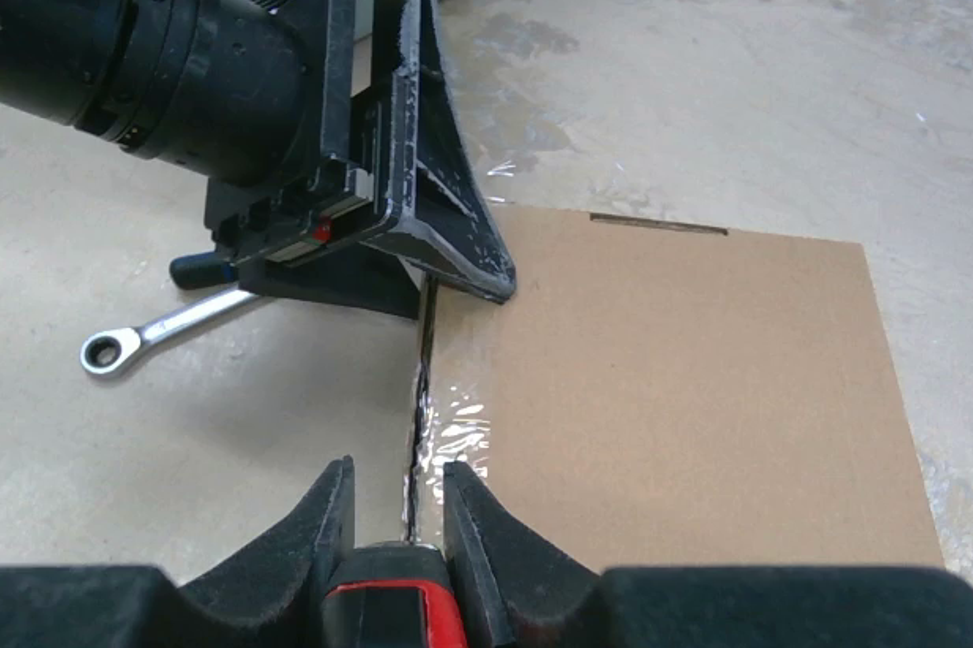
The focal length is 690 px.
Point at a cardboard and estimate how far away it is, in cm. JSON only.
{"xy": [664, 401], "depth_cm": 25.2}
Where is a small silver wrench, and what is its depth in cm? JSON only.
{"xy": [111, 349], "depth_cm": 31.4}
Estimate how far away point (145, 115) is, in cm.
19.0
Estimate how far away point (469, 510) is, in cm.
11.1
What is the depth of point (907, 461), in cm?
24.7
